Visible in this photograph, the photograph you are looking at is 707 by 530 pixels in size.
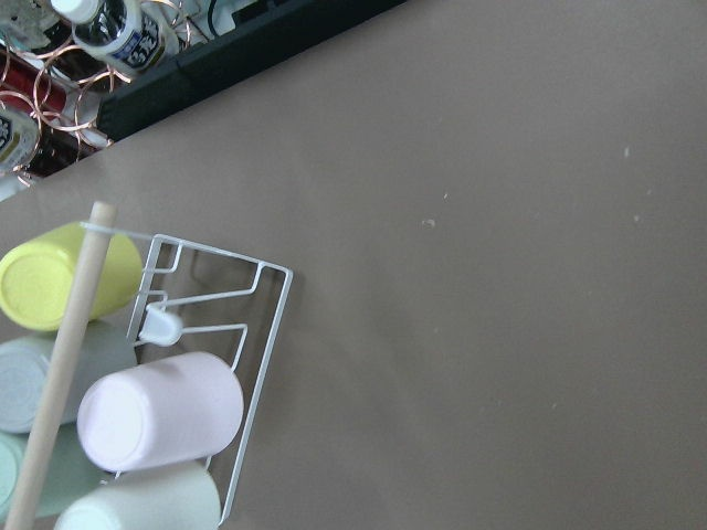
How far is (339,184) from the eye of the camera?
442 millimetres

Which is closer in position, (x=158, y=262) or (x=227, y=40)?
(x=227, y=40)

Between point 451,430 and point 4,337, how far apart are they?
0.430 m

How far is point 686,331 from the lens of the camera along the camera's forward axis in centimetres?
39.0

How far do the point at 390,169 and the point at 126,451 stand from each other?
28.7cm

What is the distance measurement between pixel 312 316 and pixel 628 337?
25.1cm

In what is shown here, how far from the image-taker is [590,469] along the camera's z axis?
394mm

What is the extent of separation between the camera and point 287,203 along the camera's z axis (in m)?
0.449

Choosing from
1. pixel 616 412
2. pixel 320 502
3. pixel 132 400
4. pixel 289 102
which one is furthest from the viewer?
pixel 289 102

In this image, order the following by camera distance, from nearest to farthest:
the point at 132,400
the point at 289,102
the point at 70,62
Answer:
the point at 132,400
the point at 289,102
the point at 70,62

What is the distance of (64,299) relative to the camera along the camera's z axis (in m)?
0.296

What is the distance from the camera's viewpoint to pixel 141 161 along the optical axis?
475 millimetres

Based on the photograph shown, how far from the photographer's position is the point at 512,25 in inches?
16.85

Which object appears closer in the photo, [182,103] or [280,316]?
[280,316]

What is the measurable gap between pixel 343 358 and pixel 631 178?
272 millimetres

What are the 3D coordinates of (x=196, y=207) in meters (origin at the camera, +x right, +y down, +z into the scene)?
(-0.142, -0.055, 0.463)

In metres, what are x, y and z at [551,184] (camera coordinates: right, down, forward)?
(0.159, -0.067, 0.413)

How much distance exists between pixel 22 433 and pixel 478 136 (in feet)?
1.256

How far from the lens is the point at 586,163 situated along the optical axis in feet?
1.346

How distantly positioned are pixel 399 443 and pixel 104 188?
352 mm

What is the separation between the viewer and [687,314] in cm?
39.0

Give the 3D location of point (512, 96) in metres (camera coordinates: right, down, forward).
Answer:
(0.130, -0.141, 0.424)

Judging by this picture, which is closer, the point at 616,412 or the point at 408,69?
the point at 616,412
